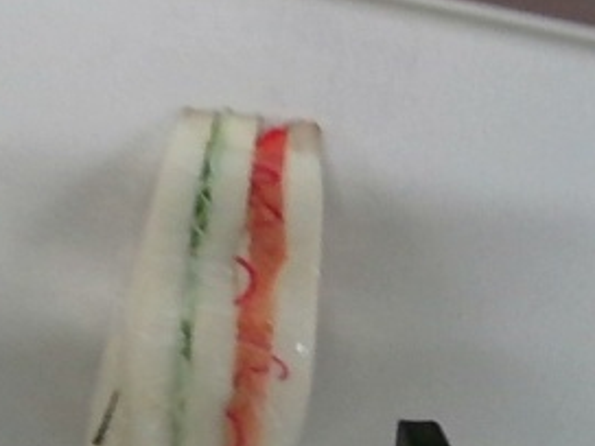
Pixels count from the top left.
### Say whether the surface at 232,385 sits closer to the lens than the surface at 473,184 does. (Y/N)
Y

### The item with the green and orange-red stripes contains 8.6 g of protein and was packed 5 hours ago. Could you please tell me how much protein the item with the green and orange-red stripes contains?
It contains 8.6 g of protein.

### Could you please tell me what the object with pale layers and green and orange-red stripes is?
A sandwich

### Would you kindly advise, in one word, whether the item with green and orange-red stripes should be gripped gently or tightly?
Gently

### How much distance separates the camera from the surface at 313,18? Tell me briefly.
Maybe 10.7 inches.

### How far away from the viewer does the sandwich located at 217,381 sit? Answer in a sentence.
I'd estimate 9.8 inches.

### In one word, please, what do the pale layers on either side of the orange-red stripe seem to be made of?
Bread

